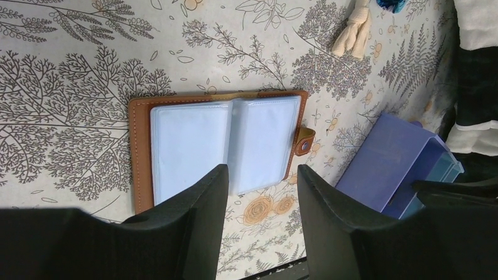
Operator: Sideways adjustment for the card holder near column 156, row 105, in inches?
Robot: Left 2.9 inches.
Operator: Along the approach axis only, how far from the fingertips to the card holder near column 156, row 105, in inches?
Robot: 1.9 inches.
